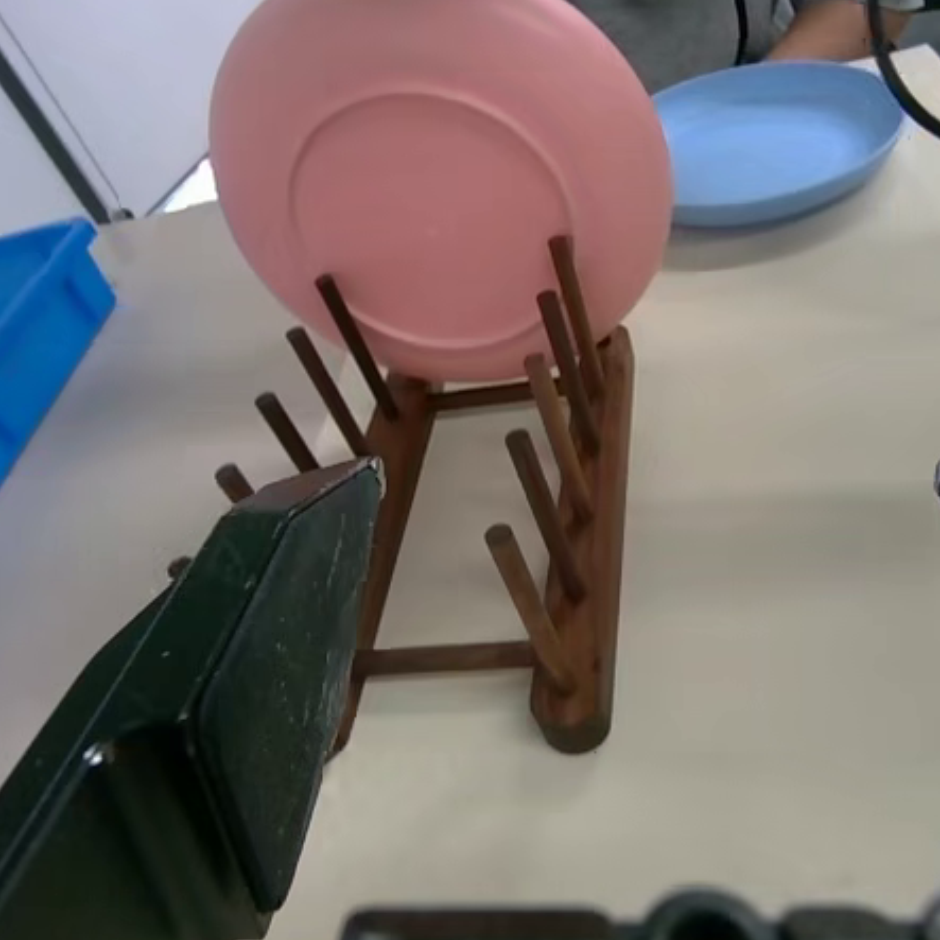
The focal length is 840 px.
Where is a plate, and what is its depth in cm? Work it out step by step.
Location: (421, 117)
Opposite edges: (225, 57), (654, 271)
Size in pixels = √((654 − 225)² + (271 − 57)²) = 479 px
Real size ≈ 17.7 cm
Depth = focal length × real size / size in pixels = 840 × 17.7 / 479 = 31.0 cm
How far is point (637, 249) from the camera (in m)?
0.338
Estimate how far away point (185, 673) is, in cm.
6.2
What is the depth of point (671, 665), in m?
0.276
